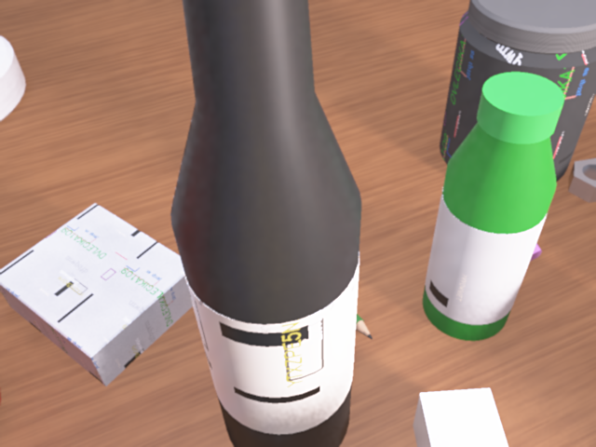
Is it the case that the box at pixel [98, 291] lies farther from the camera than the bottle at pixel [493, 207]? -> yes
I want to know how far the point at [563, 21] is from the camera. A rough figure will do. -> 31 centimetres
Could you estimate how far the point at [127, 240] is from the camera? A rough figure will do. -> 33 centimetres
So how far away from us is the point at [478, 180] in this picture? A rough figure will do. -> 24 centimetres
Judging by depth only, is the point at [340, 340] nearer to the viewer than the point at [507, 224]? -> yes
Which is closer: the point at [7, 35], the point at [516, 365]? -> the point at [516, 365]
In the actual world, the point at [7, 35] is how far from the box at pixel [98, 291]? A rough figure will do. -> 38 centimetres
